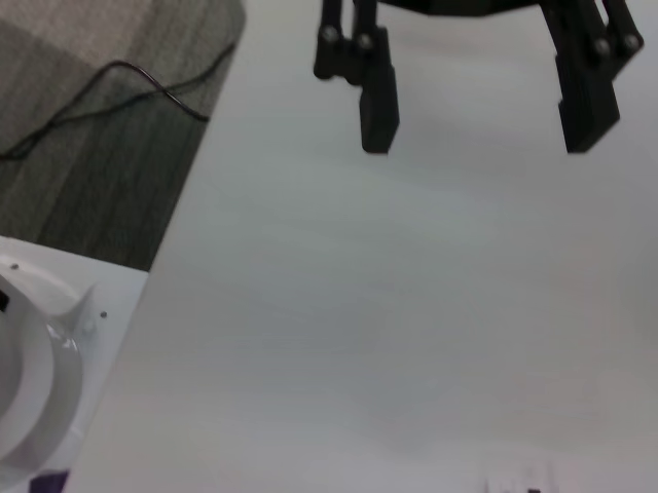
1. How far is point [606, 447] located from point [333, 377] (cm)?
Approximately 11.5 centimeters.
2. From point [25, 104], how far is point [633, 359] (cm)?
123.5 centimeters or so.
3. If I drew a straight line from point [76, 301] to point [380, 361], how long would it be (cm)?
approx 64.5 centimeters
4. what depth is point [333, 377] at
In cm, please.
Point [333, 377] sits about 26.7 centimeters away.
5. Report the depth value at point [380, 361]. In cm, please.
About 27.0 centimeters.
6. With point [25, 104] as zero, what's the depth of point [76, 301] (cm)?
-40.6 centimeters.
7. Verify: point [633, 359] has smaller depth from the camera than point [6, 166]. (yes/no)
yes
